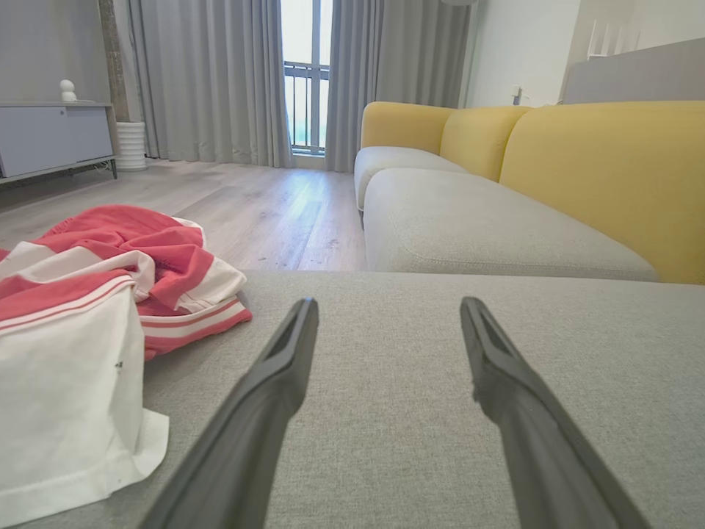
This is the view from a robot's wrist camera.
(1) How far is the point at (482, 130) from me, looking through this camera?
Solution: I'd say 185.4 centimetres.
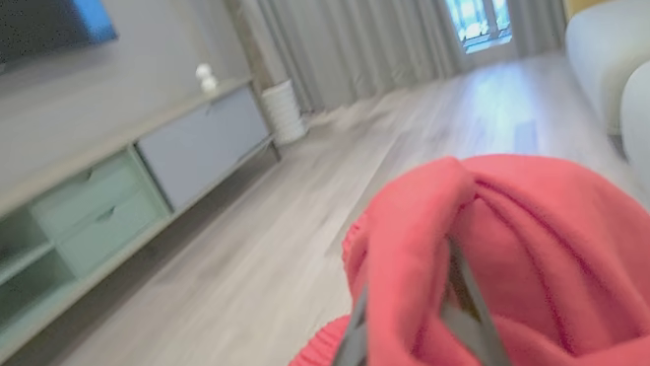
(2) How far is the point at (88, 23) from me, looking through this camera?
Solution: I'd say 233.6 centimetres.
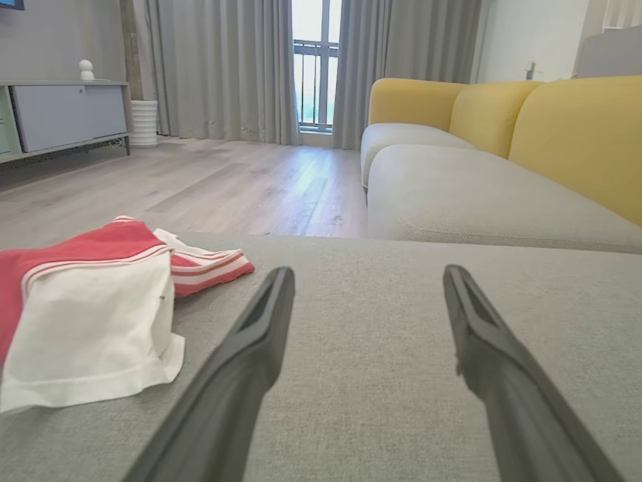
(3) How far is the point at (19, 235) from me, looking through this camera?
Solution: I'd say 146.3 centimetres.
